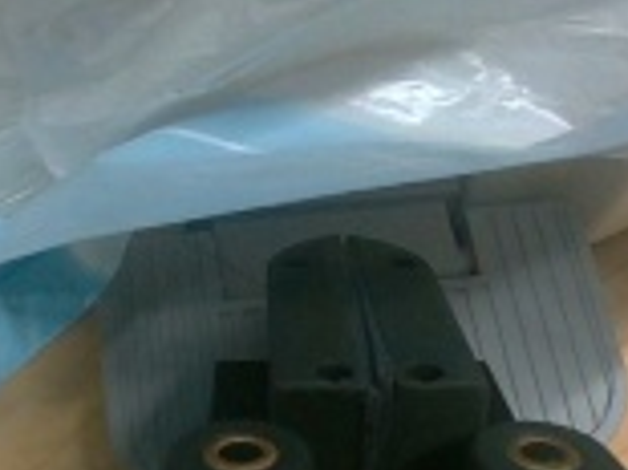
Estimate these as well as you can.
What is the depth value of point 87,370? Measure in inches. 4.9 in
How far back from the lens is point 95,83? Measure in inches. 3.0 in
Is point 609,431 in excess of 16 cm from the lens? no
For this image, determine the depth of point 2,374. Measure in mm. 76 mm
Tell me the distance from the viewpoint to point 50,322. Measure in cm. 8.3 cm
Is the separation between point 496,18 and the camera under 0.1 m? yes
